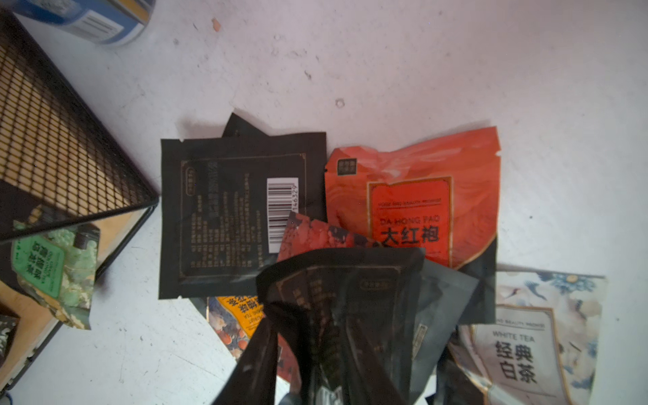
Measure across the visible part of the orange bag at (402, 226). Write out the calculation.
Actual span ~ 6.8 cm
Edge pixels: (345, 228), (496, 224)
Span in the image = sqrt((496 - 345)**2 + (228 - 224)**2) = 151 px
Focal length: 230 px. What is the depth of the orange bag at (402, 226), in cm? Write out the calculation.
Depth = focal length * actual span / span in the image = 230 * 6.8 / 151 = 10.4 cm
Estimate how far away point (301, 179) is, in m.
0.118
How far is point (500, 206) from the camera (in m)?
0.110
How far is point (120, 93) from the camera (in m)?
0.140
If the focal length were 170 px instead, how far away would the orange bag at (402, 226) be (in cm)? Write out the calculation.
Depth = focal length * actual span / span in the image = 170 * 6.8 / 151 = 7.7 cm
